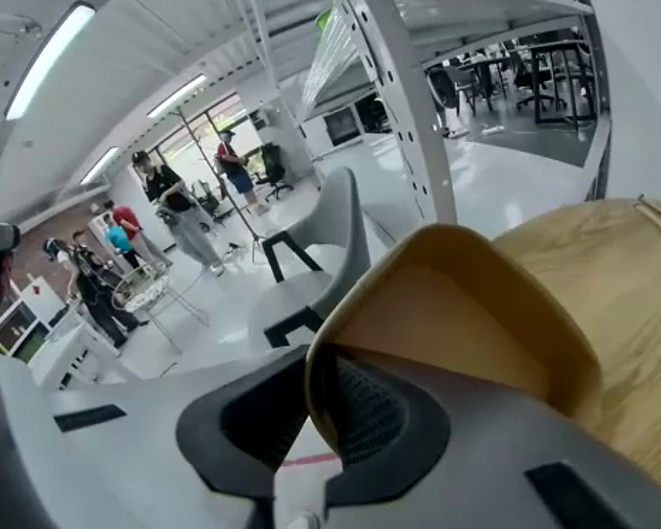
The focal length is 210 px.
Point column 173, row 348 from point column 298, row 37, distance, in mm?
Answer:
~2511 mm
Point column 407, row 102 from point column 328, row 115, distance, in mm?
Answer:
~4742 mm
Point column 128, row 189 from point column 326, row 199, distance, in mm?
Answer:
~5503 mm
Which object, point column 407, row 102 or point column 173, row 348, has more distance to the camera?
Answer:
Farther: point column 173, row 348
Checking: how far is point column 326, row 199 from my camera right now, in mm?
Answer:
About 667 mm from the camera.
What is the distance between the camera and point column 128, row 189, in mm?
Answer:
I'd say 3471 mm.
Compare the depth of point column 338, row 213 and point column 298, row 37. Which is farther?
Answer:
Point column 298, row 37, by depth.
